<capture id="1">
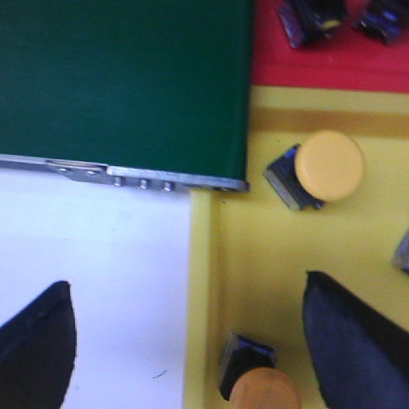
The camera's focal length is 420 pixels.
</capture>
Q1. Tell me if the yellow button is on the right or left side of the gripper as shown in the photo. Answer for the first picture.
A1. Right

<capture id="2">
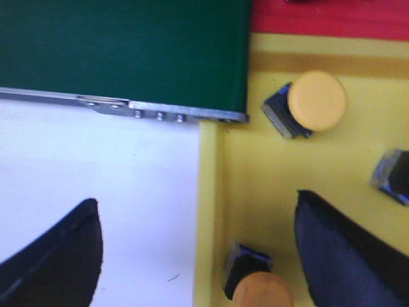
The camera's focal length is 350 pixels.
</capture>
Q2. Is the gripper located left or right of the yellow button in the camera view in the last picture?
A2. Left

